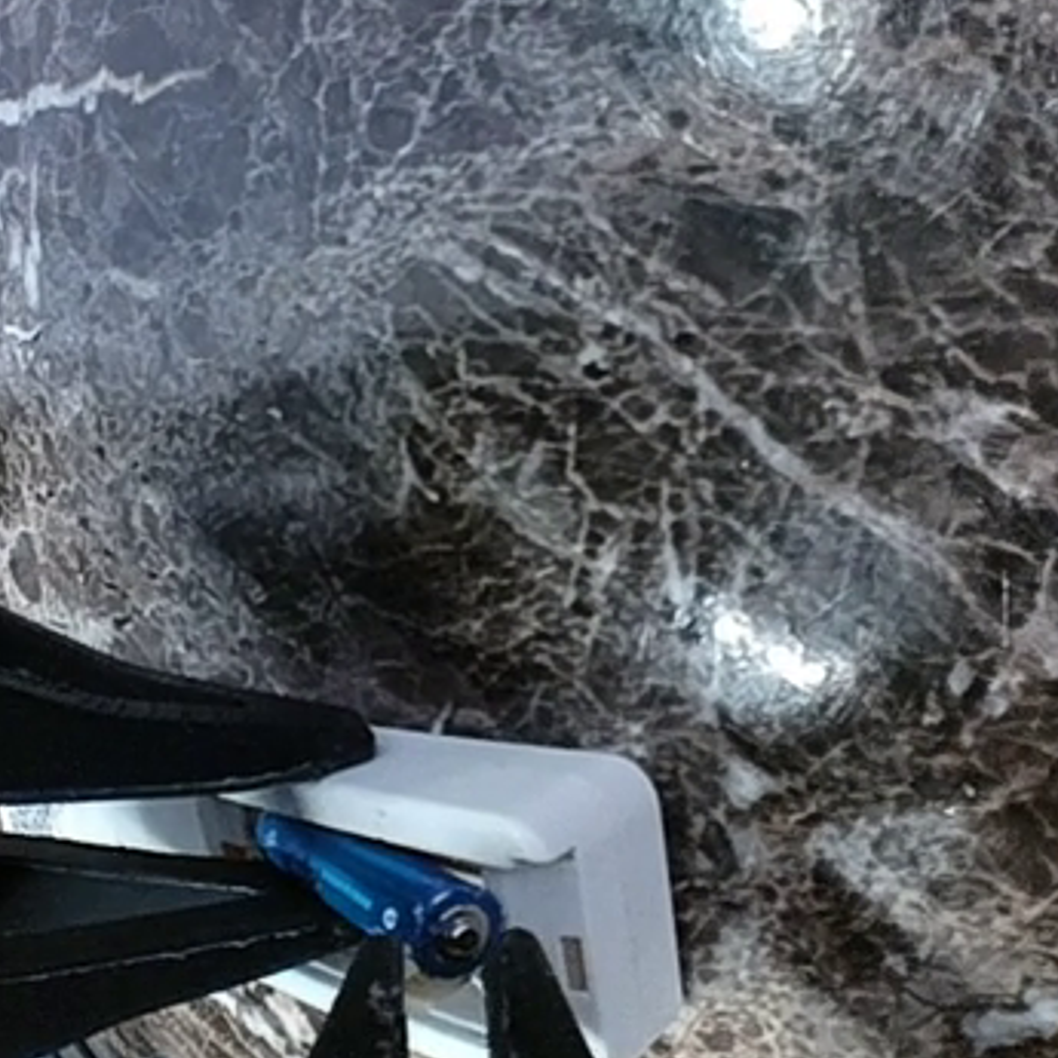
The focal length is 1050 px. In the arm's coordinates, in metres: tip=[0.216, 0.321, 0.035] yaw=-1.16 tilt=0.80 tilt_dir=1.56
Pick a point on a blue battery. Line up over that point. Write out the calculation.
Blue battery: at (387, 890)
Where the gripper would land: (475, 956)
Offset right in the image ≈ -0.010 m
Offset up in the image ≈ 0.003 m
Image right, in the arm's axes = (cos(yaw), sin(yaw)) = (cos(-1.16), sin(-1.16)) = (0.399, -0.917)
Image up, in the arm's axes = (-sin(yaw), cos(yaw)) = (0.917, 0.399)
Move = offset right * image right + offset up * image up = -0.010 * (0.399, -0.917) + 0.003 * (0.917, 0.399) = (-0.001, 0.010) m
Goal = tip + move = (0.216, 0.321) + (-0.001, 0.010) = (0.215, 0.331) m
Distance to move = sqrt((-0.001)^2 + 0.010^2) = 0.010 m
Lined up before moving (within 0.02 m)? 0.010 < 0.02, so yes
